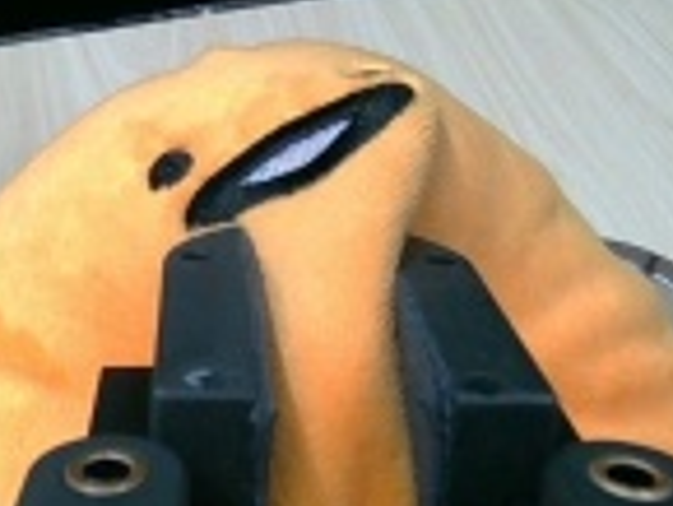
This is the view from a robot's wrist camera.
Q1. Find the distance between the spot at pixel (53, 81) and the camera.
A1. 50.7 centimetres

Q2. Could you estimate how far the spot at pixel (591, 76) is from the camera?
A2. 53.3 centimetres

Q3. The spot at pixel (401, 6) closer than 100 centimetres to the lens? Yes or no?
A3. yes

Q4. Give the depth of the spot at pixel (568, 104) relative to the camera.
A4. 51.7 centimetres

Q5. What is the depth value of the spot at pixel (563, 34)?
A5. 55.5 centimetres

Q6. Which is further off, the spot at pixel (489, 415) or the spot at pixel (401, 20)?
A6. the spot at pixel (401, 20)

